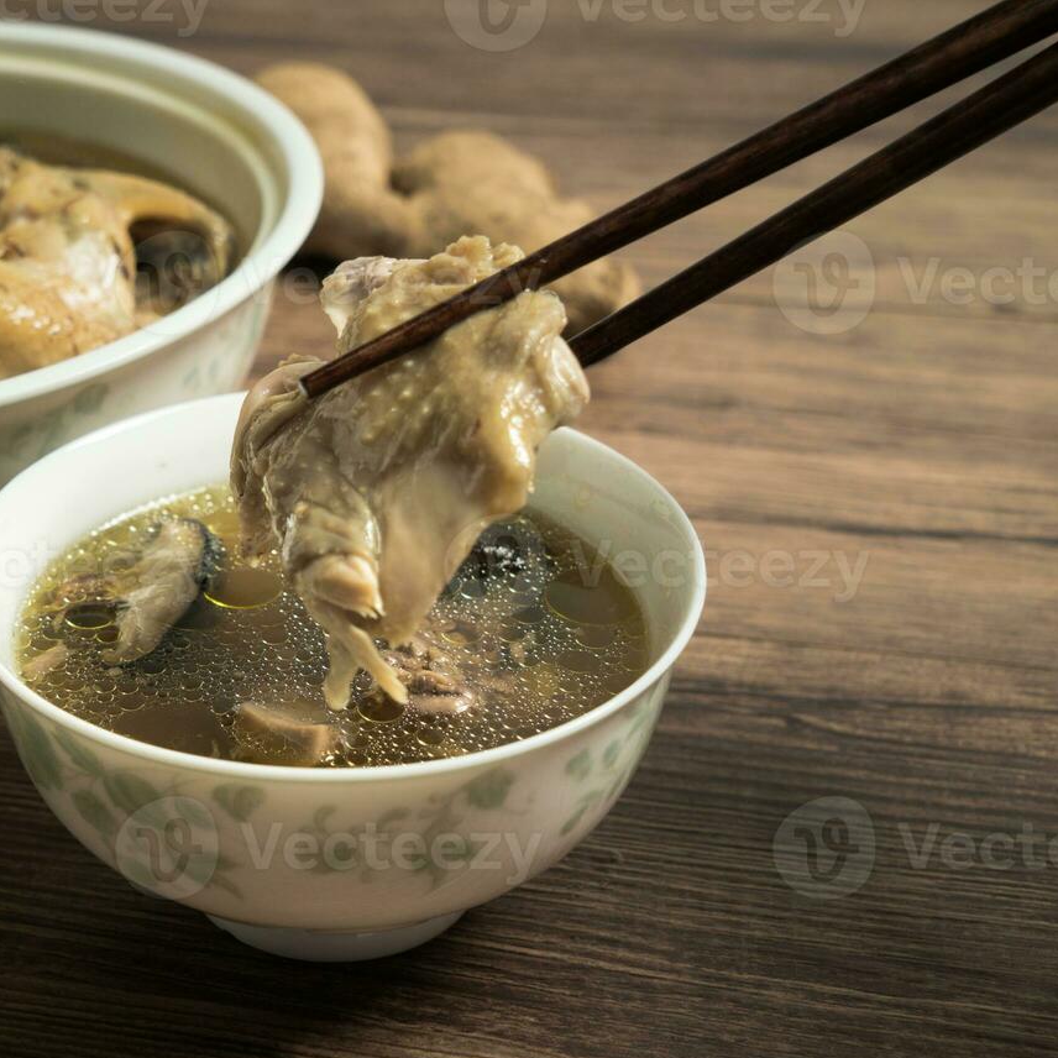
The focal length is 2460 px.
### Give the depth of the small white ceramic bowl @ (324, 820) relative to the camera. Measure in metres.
0.353 m.

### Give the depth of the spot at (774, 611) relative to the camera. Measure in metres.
0.473 m.

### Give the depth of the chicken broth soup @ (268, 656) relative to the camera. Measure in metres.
0.406 m.

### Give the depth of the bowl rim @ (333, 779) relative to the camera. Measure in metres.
0.348 m.

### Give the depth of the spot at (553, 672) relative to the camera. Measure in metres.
0.395 m.

